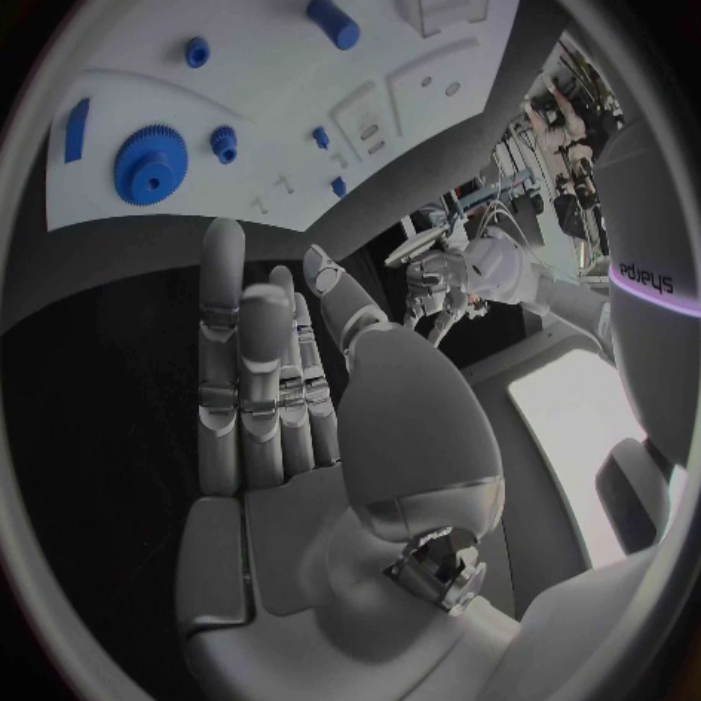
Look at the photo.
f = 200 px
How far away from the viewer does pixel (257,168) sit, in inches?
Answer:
Roughly 6 inches from the viewpoint.
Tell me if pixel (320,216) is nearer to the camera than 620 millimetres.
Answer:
yes
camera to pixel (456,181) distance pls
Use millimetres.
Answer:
504 millimetres.
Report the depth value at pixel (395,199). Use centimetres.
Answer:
Close to 47 centimetres.
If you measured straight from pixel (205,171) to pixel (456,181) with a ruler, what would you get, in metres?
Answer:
They're about 0.68 metres apart.
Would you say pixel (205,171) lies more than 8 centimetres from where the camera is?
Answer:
yes
